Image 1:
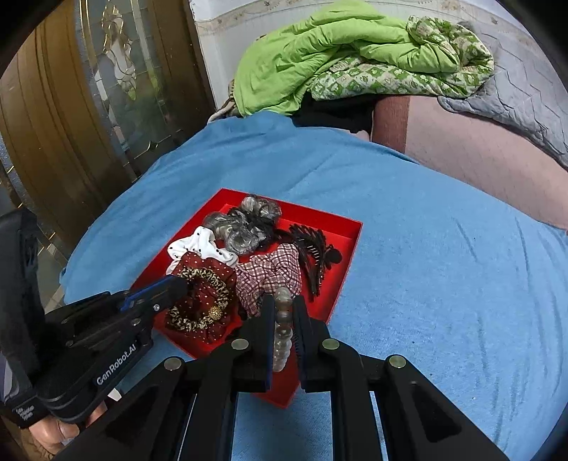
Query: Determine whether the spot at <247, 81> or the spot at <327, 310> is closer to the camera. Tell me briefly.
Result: The spot at <327, 310> is nearer the lens.
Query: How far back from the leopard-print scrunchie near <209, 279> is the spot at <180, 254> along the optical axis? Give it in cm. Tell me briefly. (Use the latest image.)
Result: Depth difference is 3.3 centimetres.
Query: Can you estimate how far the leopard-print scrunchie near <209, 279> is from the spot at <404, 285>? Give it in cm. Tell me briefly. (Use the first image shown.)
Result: Roughly 23.0 centimetres in a straight line.
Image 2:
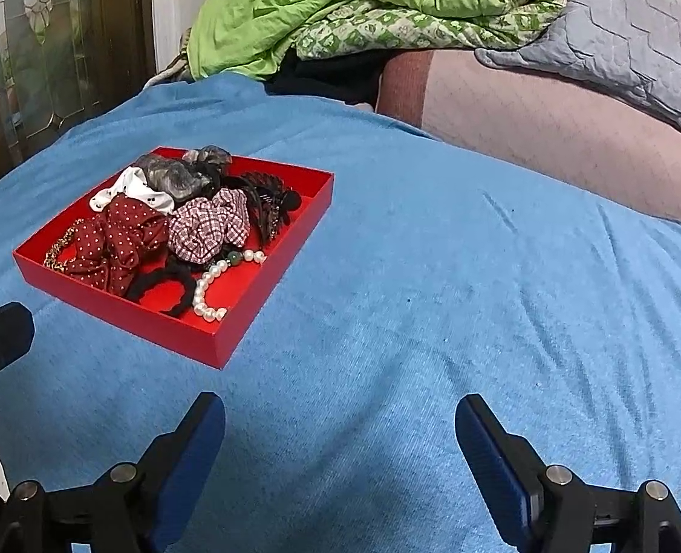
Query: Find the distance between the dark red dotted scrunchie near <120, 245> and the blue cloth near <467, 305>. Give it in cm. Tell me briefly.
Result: About 27.7 centimetres, straight-line.
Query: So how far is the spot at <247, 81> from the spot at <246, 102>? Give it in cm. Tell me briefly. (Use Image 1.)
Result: Somewhere around 9.0 centimetres.
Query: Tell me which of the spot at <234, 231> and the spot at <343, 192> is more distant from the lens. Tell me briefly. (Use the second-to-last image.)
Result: The more distant is the spot at <343, 192>.
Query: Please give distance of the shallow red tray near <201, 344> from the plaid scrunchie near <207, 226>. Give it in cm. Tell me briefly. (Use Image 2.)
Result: Roughly 10.8 centimetres.
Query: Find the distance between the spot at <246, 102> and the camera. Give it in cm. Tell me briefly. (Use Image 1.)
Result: The depth is 60.3 centimetres.
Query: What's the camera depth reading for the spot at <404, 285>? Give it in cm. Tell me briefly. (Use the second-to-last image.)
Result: About 23.9 centimetres from the camera.
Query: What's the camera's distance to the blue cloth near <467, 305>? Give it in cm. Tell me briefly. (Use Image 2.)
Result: Maybe 28.8 centimetres.
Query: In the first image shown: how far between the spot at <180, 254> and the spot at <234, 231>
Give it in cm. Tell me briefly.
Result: Just about 7.2 centimetres.
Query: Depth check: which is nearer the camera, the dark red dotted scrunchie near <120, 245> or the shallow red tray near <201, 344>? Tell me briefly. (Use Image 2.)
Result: It looks like the shallow red tray is nearer.
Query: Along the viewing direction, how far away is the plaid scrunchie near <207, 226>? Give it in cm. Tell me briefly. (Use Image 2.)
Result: Its depth is about 27.9 centimetres.
